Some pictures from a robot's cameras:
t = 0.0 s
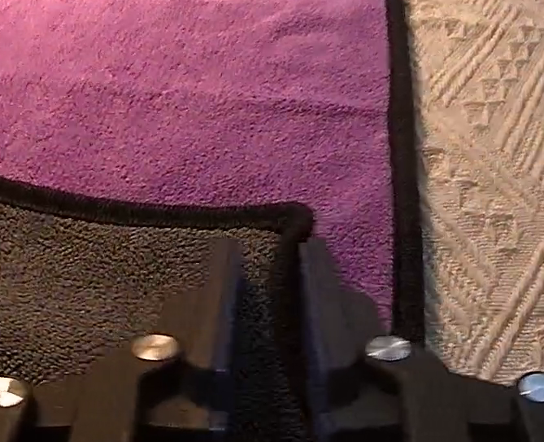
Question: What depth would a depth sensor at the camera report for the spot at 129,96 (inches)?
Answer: 7.1 in

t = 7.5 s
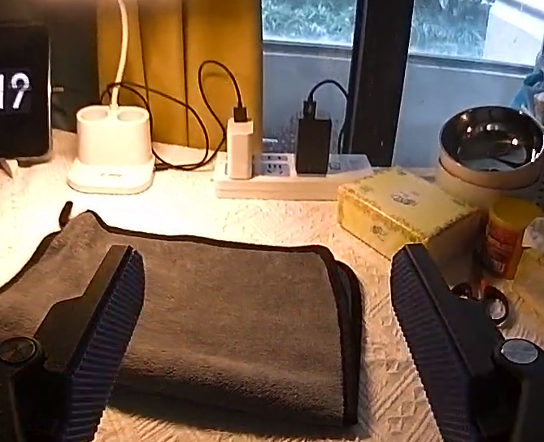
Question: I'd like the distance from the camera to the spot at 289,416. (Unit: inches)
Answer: 12.8 in

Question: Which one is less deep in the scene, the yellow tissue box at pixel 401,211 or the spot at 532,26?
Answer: The yellow tissue box at pixel 401,211

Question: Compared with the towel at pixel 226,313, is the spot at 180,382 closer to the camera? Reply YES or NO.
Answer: YES

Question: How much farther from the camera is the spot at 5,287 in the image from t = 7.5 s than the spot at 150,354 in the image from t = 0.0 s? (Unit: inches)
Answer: 12.6 in

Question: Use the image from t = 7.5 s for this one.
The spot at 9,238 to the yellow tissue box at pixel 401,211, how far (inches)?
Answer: 15.5 in

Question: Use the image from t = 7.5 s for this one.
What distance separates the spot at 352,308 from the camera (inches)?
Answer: 16.7 in

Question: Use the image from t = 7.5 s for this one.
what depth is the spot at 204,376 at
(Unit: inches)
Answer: 13.1 in

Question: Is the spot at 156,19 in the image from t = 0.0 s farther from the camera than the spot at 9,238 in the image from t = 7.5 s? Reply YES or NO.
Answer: NO

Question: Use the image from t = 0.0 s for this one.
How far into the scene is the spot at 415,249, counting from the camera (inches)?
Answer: 5.7 in

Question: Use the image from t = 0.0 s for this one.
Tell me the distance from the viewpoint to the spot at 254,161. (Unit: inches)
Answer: 6.4 in

